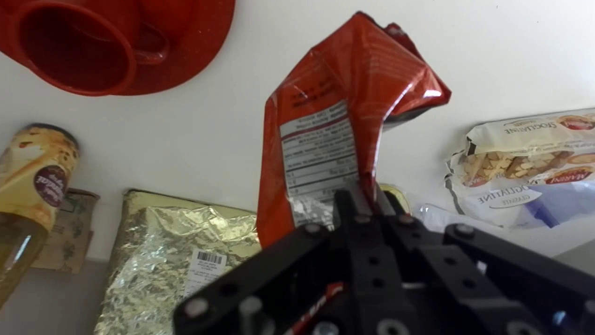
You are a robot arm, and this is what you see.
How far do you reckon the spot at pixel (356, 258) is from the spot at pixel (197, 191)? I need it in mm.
In the real scene, the spot at pixel (356, 258) and the spot at pixel (197, 191) are separated by 511 mm, point to point.

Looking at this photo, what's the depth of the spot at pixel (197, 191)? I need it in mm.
The scene depth at the spot at pixel (197, 191) is 576 mm.

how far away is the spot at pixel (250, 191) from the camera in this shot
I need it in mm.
Measured from the camera, the spot at pixel (250, 191) is 590 mm away.

